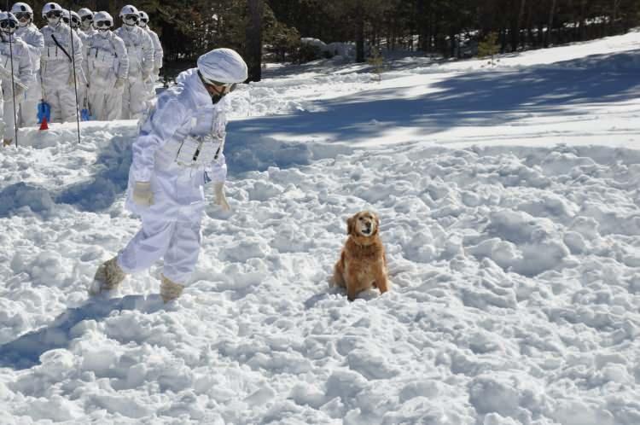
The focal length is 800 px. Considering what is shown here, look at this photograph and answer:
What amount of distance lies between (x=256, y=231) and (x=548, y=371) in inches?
141

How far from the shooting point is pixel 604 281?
5.78m

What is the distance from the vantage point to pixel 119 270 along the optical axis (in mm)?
6012

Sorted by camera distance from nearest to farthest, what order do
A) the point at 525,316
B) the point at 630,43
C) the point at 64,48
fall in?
the point at 525,316 < the point at 64,48 < the point at 630,43

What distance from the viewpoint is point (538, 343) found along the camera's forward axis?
16.5 ft

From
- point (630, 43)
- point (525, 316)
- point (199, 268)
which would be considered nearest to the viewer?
point (525, 316)

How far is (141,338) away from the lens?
5348 millimetres

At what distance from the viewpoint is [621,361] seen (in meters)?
4.68

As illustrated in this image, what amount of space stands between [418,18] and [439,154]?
30127 mm

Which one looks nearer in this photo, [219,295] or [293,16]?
[219,295]

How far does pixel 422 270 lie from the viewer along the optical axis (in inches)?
251

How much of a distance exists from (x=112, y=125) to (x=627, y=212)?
7020 mm

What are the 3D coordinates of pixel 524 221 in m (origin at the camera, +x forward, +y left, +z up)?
(6.71, -1.72, -0.08)

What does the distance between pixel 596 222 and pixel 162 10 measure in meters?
21.0

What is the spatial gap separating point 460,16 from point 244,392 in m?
32.1

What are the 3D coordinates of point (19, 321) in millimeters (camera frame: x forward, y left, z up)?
(5637, 2120, -767)

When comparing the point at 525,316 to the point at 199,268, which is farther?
the point at 199,268

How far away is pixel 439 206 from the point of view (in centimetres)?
748

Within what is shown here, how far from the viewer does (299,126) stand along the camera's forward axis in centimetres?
1059

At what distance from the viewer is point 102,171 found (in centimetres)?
940

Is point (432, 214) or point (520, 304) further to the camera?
point (432, 214)

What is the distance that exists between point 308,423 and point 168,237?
2114 millimetres

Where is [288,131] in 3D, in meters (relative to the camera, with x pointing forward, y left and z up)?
(10.17, 0.41, 1.03)
